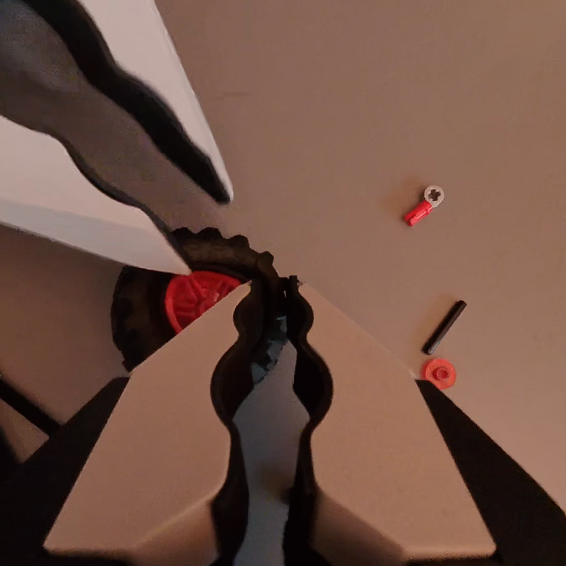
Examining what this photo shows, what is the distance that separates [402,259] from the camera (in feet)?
0.576

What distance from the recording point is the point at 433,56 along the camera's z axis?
0.646 feet

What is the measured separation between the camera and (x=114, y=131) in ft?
0.600

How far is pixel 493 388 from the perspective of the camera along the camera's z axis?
0.541 ft

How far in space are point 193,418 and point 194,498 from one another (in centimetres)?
1.8

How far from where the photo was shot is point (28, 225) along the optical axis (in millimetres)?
103

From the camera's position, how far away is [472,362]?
0.548ft

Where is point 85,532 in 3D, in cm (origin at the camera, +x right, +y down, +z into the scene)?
(-2.9, 3.6, 6.0)

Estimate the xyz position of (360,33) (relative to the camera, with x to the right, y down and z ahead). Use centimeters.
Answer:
(3.1, -9.7, 19.8)

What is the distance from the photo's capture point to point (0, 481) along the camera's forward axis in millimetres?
139

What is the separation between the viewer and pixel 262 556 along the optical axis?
5.76 inches

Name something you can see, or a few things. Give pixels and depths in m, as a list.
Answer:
- red-hubbed wheel (193, 295): 0.144 m
